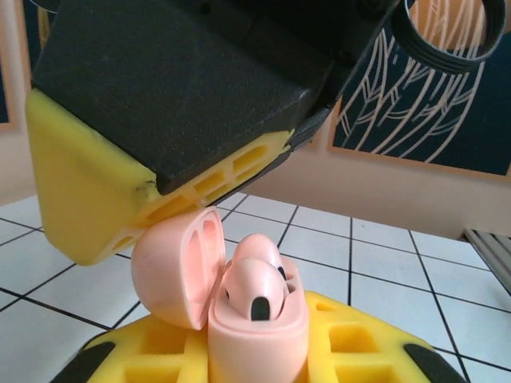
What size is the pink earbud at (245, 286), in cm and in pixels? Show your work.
True span: about 1.3 cm
Edges: (223, 277), (283, 301)
Span in the image = sqrt((283 - 223)^2 + (301 - 277)^2) = 65 px
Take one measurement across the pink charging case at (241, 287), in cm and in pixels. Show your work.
True span: about 2.6 cm
Edges: (194, 329), (279, 255)
Span in the image = sqrt((279 - 194)^2 + (329 - 255)^2) = 113 px
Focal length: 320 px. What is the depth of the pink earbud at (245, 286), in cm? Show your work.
Distance = focal length * true span / span in the image = 320 * 1.3 / 65 = 6.4 cm
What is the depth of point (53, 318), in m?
0.275
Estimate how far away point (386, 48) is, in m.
0.555
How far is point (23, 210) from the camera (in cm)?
45.5
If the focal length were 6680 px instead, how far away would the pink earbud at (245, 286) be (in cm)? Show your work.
Distance = focal length * true span / span in the image = 6680 * 1.3 / 65 = 133.6 cm
